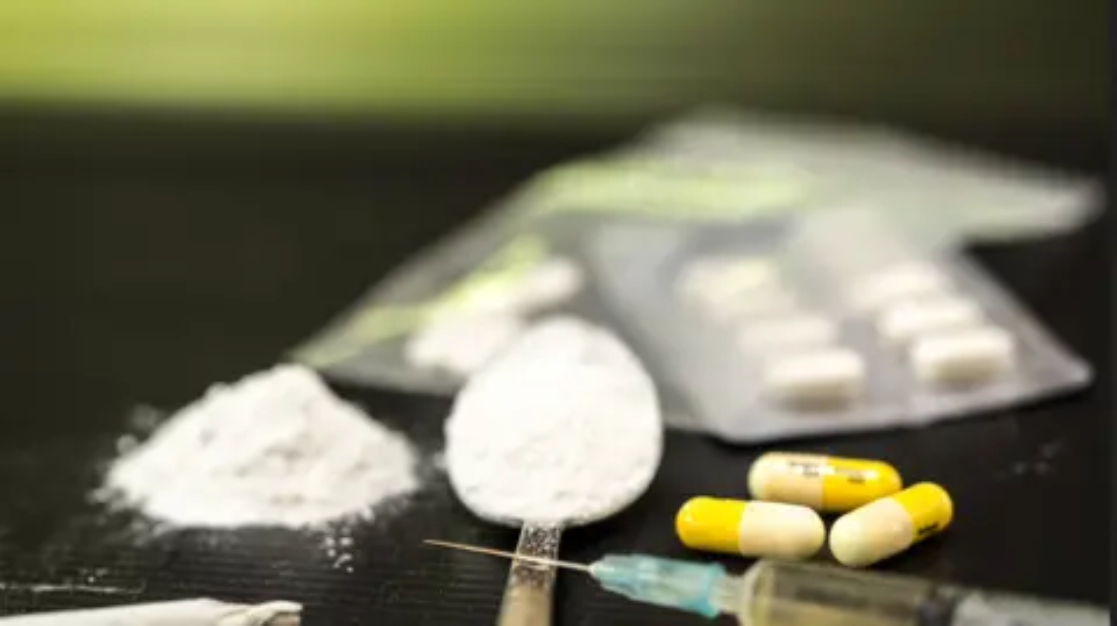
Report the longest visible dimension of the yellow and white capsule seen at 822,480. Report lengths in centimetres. around 1.8 centimetres
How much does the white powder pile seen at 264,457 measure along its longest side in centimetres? 3.8 centimetres, roughly.
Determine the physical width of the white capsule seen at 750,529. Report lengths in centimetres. About 0.6 centimetres across.
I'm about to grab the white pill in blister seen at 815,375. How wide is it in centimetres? That'd be about 0.7 centimetres.
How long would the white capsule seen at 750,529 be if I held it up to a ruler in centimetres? Best guess, 1.8 centimetres.
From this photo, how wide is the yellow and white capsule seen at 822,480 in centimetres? About 0.7 centimetres across.
